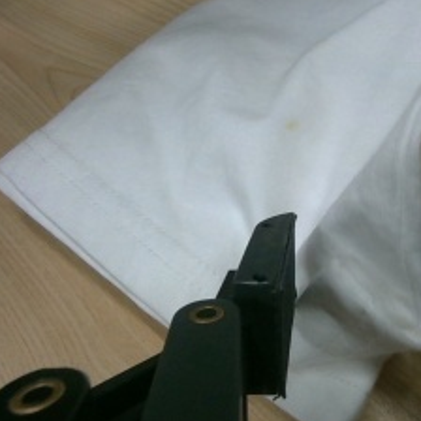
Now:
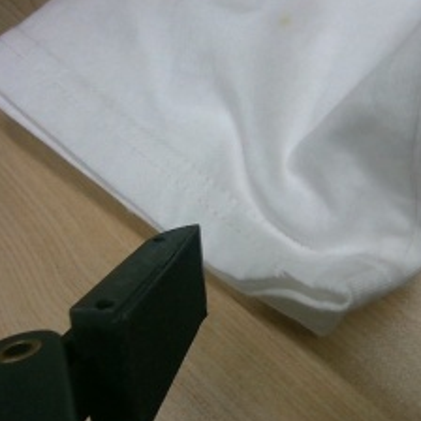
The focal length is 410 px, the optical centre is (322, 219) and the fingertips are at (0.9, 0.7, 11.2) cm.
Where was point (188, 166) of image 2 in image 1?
[202, 267]
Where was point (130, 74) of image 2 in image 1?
[146, 174]
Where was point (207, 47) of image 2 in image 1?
[219, 149]
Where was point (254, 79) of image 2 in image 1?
[264, 177]
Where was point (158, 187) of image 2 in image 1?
[174, 290]
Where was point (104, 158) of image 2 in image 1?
[121, 261]
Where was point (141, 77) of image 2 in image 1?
[157, 176]
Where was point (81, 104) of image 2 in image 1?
[100, 205]
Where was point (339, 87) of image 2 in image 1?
[345, 185]
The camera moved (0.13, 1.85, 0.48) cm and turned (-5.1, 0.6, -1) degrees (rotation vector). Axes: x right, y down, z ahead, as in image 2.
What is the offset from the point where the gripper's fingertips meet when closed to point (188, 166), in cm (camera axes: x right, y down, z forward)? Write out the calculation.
In image 1: (202, 267)
Lens distortion: small
Without the rotation = (202, 267) rotated by (5.1, -0.6, 1) degrees = (198, 228)
Parallax in y = 228 - 166 = 62 px
Pixels from centre = 228 - 219 = 9 px
Depth = (focal length · move down - pixels from centre · move ahead) / parallax = (410 · 1.85 - 9 · 0.48) / 62 = (758.5 - 4.32) / 62 = 754.18 / 62 = 12.2 cm
Right of the camera = (x - centre x) · depth / focal length = (188 - 322) · 12.2 / 410 = -4.0 cm
Down from the camera = (y - centre y) · depth / focal length = (166 - 219) · 12.2 / 410 = -1.6 cm
Offset = (right, down, depth) - fingertips = (-4.0, -1.6, 12.2) - (0.9, 0.7, 11.2) = (-4.9, -2.3, 1.0) cm
Between the fingers? no
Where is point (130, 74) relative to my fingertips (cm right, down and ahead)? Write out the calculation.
In image 1: (146, 174)
Lens distortion: small
Without the rotation = (146, 174) rotated by (5.1, -0.6, 1) degrees = (139, 133)
Parallax in y = 133 - 74 = 59 px
Pixels from centre = 133 - 219 = -86 px
Depth = (focal length · move down - pixels from centre · move ahead) / parallax = (410 · 1.85 - (-86) · 0.48) / 59 = (758.5 - (-41.28)) / 59 = 799.78 / 59 = 13.6 cm
Right of the camera = (x - centre x) · depth / focal length = (130 - 322) · 13.6 / 410 = -6.4 cm
Down from the camera = (y - centre y) · depth / focal length = (74 - 219) · 13.6 / 410 = -4.8 cm
Offset = (right, down, depth) - fingertips = (-6.4, -4.8, 13.6) - (0.9, 0.7, 11.2) = (-7.3, -5.5, 2.4) cm
Between the fingers? no
